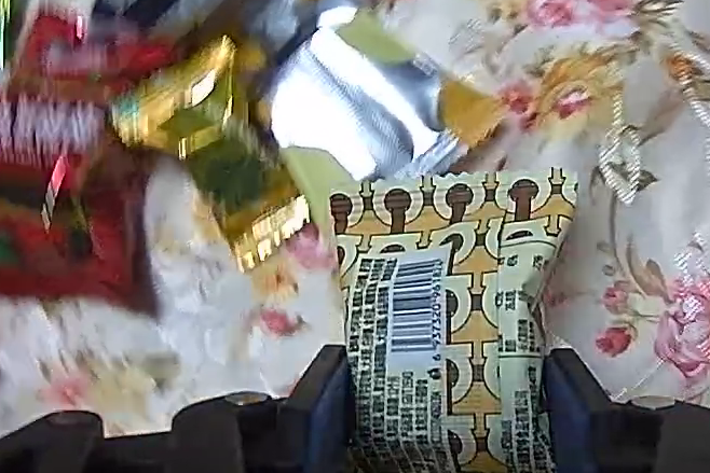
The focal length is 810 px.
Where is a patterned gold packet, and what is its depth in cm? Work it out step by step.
Pixel: (447, 260)
Opposite edges: (347, 349), (544, 349)
Size in the image = 544 - 347 = 197 px
Real size ≈ 3.4 cm
Depth = focal length * real size / size in the image = 810 * 3.4 / 197 = 14.0 cm
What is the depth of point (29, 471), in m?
0.08
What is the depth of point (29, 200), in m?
0.18
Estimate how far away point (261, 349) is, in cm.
18.9
